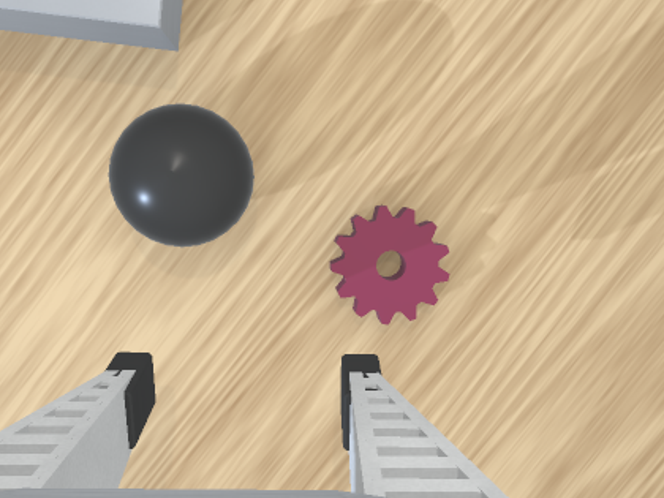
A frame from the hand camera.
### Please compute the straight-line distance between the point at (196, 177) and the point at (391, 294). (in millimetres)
72 millimeters

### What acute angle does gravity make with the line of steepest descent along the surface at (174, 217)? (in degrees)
56 deg

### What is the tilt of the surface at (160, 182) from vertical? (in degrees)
80 deg

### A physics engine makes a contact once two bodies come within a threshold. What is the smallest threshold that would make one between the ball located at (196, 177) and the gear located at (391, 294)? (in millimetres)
30 millimeters

